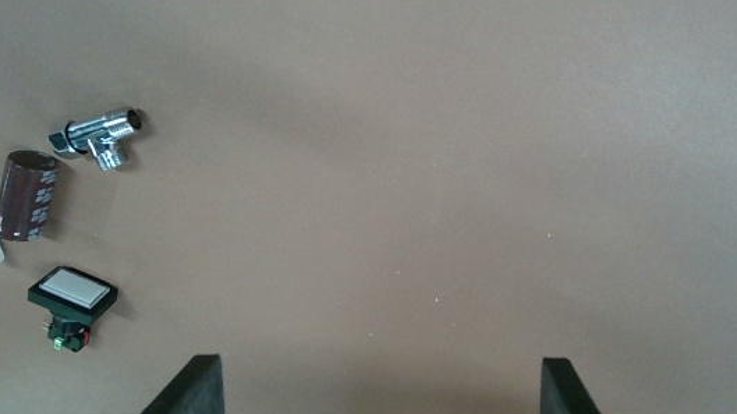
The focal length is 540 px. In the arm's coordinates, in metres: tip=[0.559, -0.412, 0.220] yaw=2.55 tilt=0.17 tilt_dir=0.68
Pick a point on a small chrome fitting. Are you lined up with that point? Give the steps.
Small chrome fitting: pixel (96, 135)
Where the gripper would land: (417, 190)
Gap right in the picture ≈ -0.218 m
Gap up in the picture ≈ 0.044 m
Picture right, in the arm's axes = (cos(yaw), sin(yaw)) = (cos(2.55), sin(2.55)) = (-0.830, 0.558)
Picture up, in the arm's axes = (-sin(yaw), cos(yaw)) = (-0.558, -0.830)
Move = gap right × picture right + gap up × picture up = -0.218 × (-0.830, 0.558) + 0.044 × (-0.558, -0.830) = (0.156, -0.158) m
Goal = tip + move = (0.559, -0.412) + (0.156, -0.158) = (0.715, -0.570) m
Distance to move = √(0.156² + (-0.158)²) = 0.222 m
Lined up (within 0.02 m)? 0.222 ≥ 0.02, so no
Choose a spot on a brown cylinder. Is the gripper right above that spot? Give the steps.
Brown cylinder: pixel (31, 170)
Where the gripper would land: (417, 190)
Gap right in the picture ≈ -0.268 m
Gap up in the picture ≈ 0.020 m
Picture right, in the arm's axes = (cos(yaw), sin(yaw)) = (cos(2.55), sin(2.55)) = (-0.830, 0.558)
Picture up, in the arm's axes = (-sin(yaw), cos(yaw)) = (-0.558, -0.830)
Move = gap right × picture right + gap up × picture up = -0.268 × (-0.830, 0.558) + 0.020 × (-0.558, -0.830) = (0.211, -0.166) m
Goal = tip + move = (0.559, -0.412) + (0.211, -0.166) = (0.770, -0.578) m
Distance to move = √(0.211² + (-0.166)²) = 0.268 m
Lined up (within 0.02 m)? 0.268 ≥ 0.02, so no
